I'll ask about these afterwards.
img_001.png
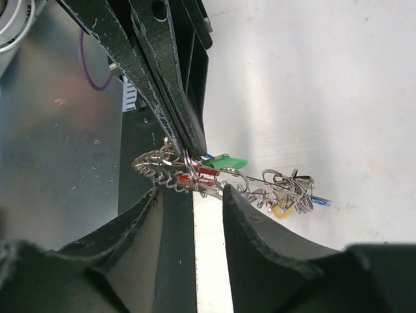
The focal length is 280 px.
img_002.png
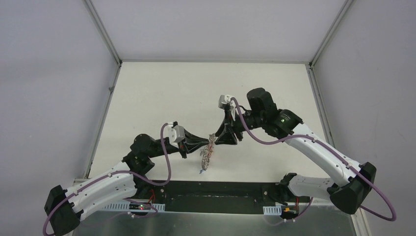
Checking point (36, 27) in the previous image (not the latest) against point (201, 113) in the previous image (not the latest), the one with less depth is point (201, 113) in the previous image (not the latest).
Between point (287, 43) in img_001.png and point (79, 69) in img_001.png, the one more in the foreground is point (287, 43) in img_001.png.
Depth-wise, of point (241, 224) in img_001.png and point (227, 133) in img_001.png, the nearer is point (241, 224) in img_001.png.
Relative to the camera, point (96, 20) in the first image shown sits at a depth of 5.5in.
